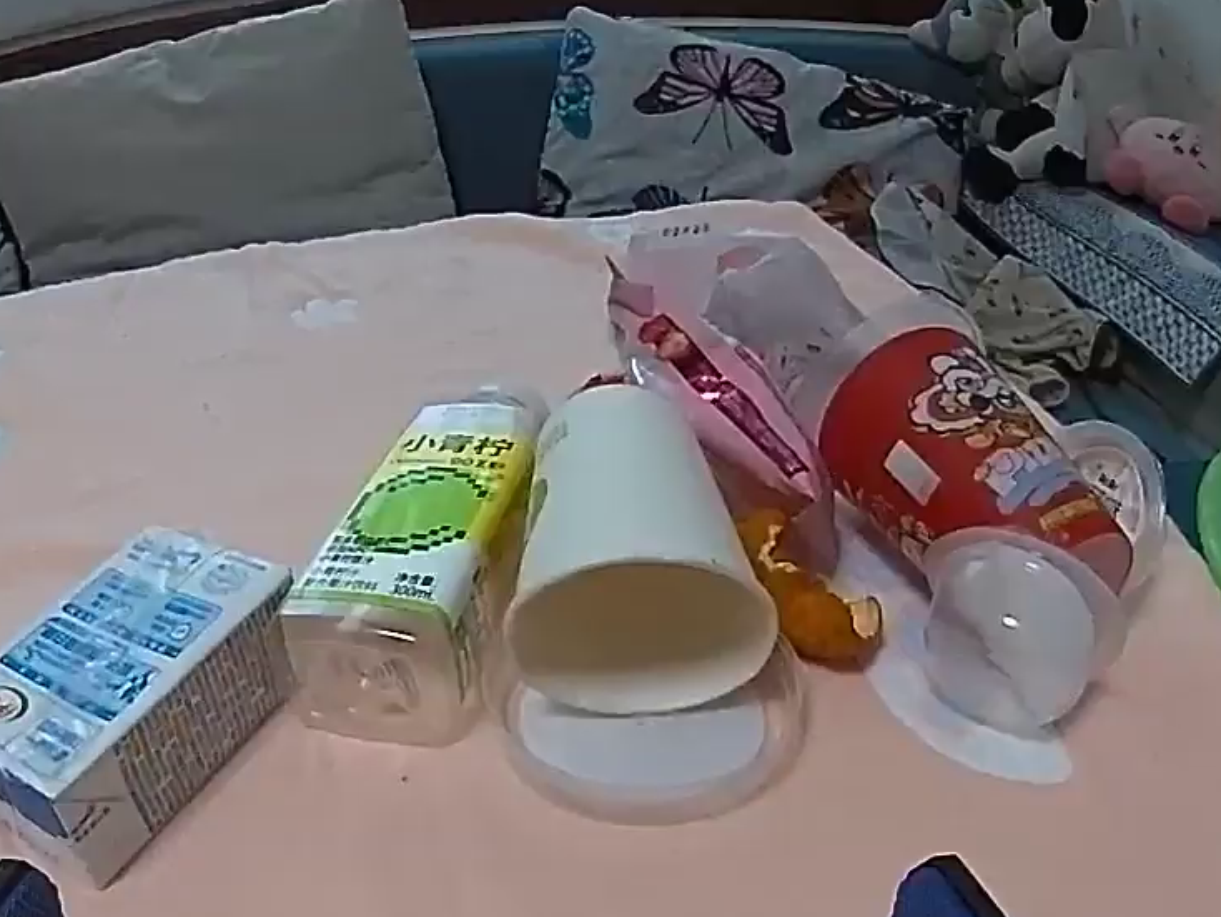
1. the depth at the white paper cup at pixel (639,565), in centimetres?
25.7
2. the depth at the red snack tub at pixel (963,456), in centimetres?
29.5
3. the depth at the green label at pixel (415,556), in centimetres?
30.5
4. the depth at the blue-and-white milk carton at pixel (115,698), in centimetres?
27.0
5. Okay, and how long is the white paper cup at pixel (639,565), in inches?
3.8
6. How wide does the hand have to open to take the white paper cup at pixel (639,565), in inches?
2.6
